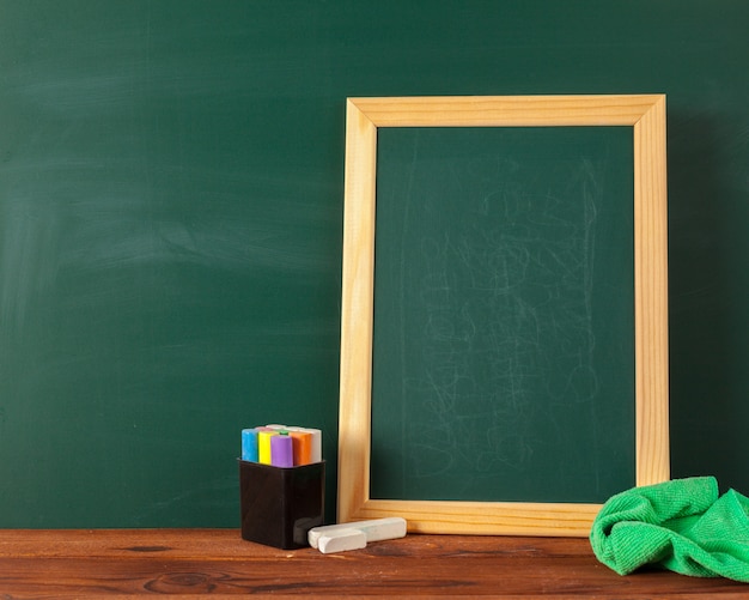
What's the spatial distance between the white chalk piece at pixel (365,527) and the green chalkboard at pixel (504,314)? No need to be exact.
Roughly 20 centimetres.

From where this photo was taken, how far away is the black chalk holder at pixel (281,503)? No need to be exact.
Roughly 96 centimetres.

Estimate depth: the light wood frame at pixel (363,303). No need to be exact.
Roughly 103 centimetres.

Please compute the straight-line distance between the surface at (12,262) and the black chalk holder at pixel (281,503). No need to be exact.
Roughly 31 centimetres.

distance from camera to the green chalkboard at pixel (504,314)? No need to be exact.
Roughly 102 centimetres.

